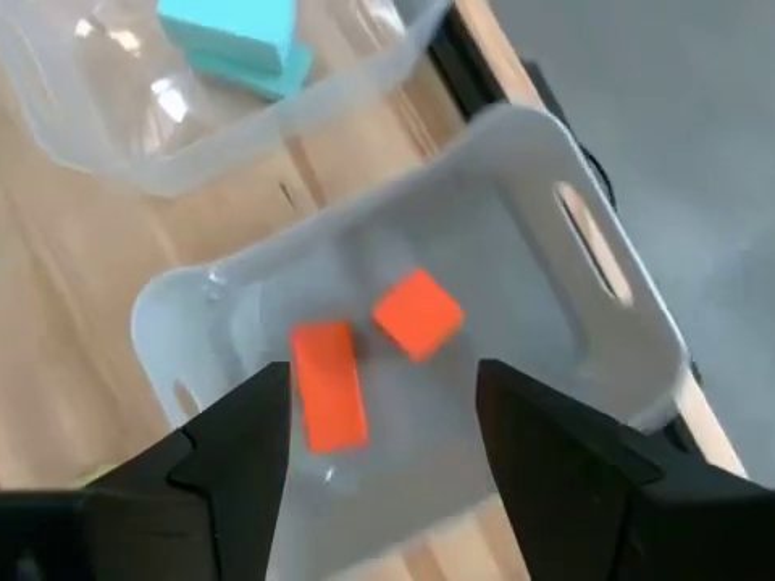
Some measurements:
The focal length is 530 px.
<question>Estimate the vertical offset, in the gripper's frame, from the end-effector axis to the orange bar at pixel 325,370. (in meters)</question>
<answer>0.071 meters down</answer>
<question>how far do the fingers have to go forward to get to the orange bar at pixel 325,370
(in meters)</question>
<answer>roughly 0.132 meters</answer>
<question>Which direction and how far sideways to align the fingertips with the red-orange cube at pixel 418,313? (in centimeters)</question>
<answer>2.3 centimeters right</answer>
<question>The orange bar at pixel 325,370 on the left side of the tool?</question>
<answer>yes</answer>
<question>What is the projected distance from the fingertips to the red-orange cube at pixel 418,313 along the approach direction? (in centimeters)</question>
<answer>roughly 11.5 centimeters</answer>
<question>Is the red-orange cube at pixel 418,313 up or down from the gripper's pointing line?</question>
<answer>down</answer>
